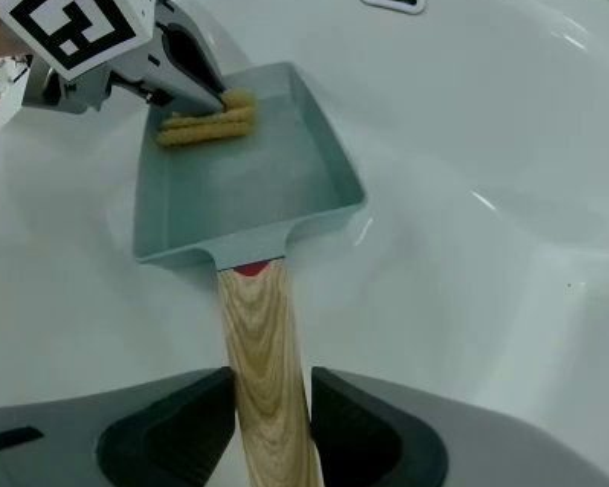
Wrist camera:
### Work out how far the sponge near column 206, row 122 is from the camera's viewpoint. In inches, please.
Around 7.7 inches.

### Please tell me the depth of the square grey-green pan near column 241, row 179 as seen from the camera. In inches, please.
Around 7.5 inches.

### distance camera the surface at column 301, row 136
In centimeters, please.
Around 21.2 centimeters.

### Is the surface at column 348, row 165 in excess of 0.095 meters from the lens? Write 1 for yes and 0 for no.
1

